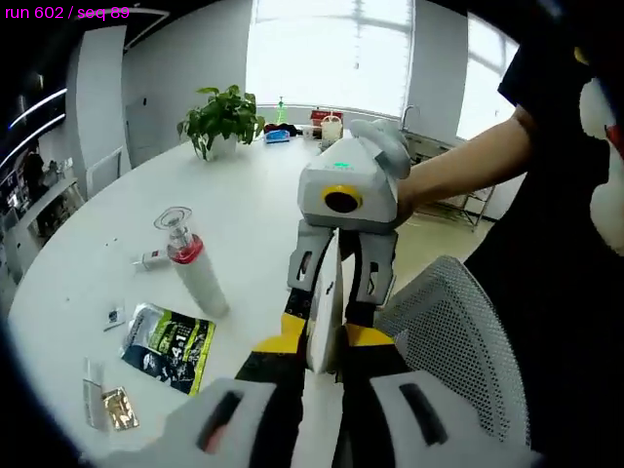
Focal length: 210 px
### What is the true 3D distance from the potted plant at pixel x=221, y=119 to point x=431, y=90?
Approximately 2081 millimeters

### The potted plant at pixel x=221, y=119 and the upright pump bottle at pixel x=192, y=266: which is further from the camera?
The potted plant

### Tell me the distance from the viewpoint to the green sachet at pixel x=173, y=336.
Approximately 214 millimeters

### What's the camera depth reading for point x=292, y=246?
Approximately 400 millimeters

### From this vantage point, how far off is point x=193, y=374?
Approximately 182 millimeters

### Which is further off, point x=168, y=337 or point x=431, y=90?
Point x=431, y=90

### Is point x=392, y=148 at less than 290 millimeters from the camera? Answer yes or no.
Yes

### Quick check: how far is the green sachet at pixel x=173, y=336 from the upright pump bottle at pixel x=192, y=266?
Approximately 134 millimeters

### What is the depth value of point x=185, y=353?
Approximately 201 millimeters

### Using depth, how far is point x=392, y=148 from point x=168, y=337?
Approximately 350 millimeters

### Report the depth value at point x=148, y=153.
Approximately 2316 millimeters

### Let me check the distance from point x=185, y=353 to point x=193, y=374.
Approximately 33 millimeters

